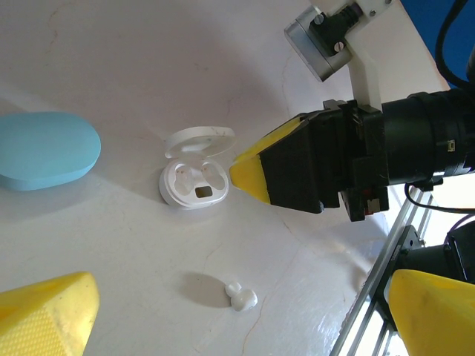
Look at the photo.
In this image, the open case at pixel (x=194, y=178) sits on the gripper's left.
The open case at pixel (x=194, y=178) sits 22.7cm from the camera.
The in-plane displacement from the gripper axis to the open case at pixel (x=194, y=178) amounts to 3.6cm left and 2.7cm down.
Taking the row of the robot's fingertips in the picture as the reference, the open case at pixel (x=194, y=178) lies above it.
